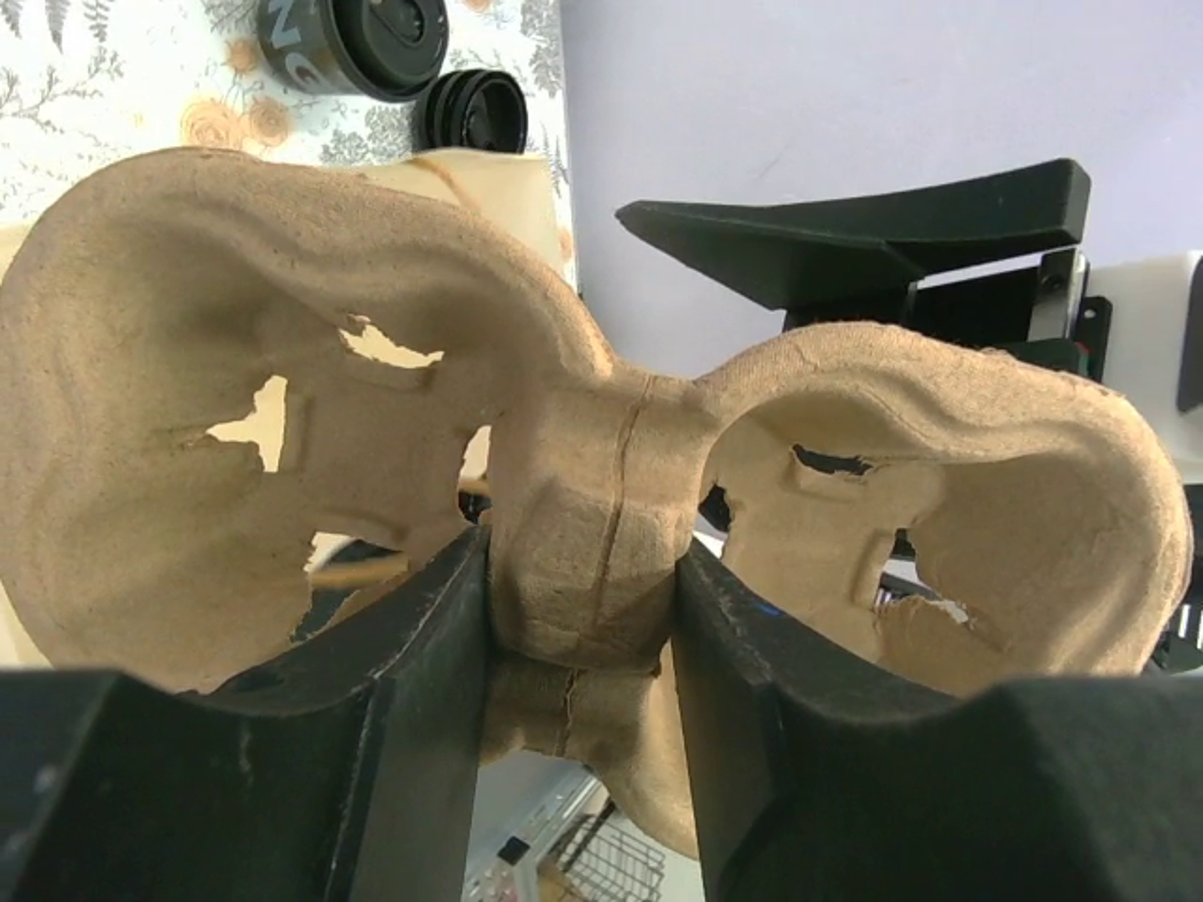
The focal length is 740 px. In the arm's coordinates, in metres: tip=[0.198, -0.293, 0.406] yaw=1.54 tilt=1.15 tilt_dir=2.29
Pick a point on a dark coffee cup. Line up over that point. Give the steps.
Dark coffee cup: pixel (378, 47)
Where the gripper would land: left of the picture
Error right in the picture ≈ 0.200 m
Error up in the picture ≈ 0.188 m
Picture right, in the arm's axes = (cos(yaw), sin(yaw)) = (cos(1.54), sin(1.54)) = (0.031, 1.000)
Picture up, in the arm's axes = (-sin(yaw), cos(yaw)) = (-1.000, 0.031)
Move = error right · picture right + error up · picture up = 0.200 · (0.031, 1.000) + 0.188 · (-1.000, 0.031) = (-0.182, 0.206) m
New position = tip + move = (0.198, -0.293) + (-0.182, 0.206) = (0.016, -0.087) m
Length of the move = √((-0.182)² + 0.206²) = 0.275 m
Lined up to begin with (within 0.02 m)? 0.275 ≥ 0.02, so no
